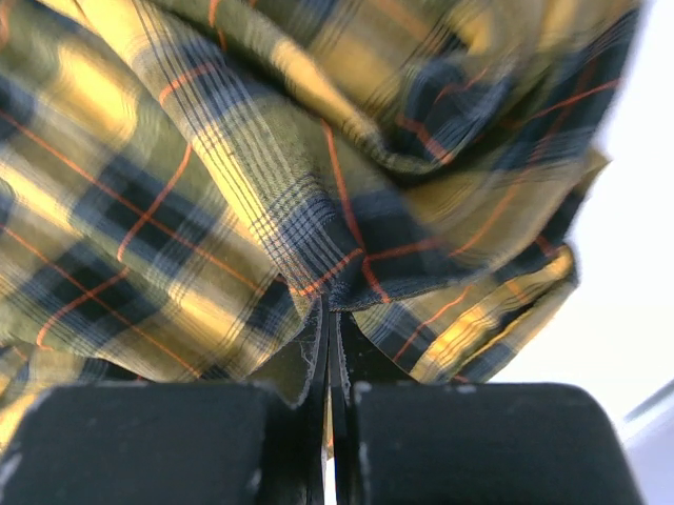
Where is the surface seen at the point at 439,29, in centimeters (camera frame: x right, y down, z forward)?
(5.5, -11.8, 21.6)

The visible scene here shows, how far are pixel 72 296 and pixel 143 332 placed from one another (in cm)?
5.5

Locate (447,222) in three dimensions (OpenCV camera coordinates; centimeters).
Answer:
(5.3, -1.5, 19.5)

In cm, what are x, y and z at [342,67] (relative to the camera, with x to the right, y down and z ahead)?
(0.4, -10.2, 22.5)

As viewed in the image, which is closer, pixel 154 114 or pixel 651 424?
pixel 154 114

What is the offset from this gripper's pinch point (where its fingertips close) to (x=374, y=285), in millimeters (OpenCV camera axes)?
(17, -8, 14)

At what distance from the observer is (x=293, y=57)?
18.5cm

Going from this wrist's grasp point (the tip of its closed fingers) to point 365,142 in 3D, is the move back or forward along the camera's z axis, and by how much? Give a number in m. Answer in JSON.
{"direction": "forward", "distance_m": 0.031}

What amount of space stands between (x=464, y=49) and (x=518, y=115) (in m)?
0.045

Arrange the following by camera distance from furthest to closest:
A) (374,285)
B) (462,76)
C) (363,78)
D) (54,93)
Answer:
(54,93), (363,78), (462,76), (374,285)

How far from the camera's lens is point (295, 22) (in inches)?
8.72

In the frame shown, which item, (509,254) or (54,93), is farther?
(54,93)

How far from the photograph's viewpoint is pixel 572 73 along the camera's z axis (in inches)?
8.14

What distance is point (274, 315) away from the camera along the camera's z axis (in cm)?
27.8

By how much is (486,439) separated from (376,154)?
0.531ft

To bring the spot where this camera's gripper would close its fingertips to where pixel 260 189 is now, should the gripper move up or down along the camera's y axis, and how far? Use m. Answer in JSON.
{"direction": "up", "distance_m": 0.045}

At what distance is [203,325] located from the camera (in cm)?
28.4

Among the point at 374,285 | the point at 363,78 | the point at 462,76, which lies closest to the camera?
the point at 374,285

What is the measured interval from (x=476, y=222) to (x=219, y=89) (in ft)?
0.426

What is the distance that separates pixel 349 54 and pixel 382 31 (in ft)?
0.069

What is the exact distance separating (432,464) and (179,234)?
0.865 ft

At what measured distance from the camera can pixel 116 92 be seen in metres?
0.251

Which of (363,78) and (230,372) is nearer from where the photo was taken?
(363,78)

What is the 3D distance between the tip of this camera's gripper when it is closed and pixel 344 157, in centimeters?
6.9

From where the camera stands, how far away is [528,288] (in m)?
0.252

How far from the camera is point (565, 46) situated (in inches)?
8.03

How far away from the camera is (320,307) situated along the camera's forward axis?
13.4cm
